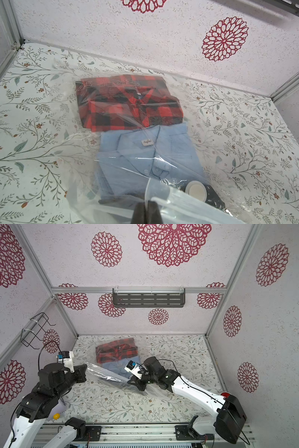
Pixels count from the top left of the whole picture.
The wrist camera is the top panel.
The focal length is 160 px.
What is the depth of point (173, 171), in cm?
42.6
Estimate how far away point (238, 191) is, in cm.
46.1
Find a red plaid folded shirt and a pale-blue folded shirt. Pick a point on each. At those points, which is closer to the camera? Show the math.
Red plaid folded shirt: at (130, 105), depth ≈ 50.5 cm
Pale-blue folded shirt: at (149, 156), depth ≈ 42.6 cm
Depths: 42.6 < 50.5
Answer: pale-blue folded shirt
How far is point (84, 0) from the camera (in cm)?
47.7
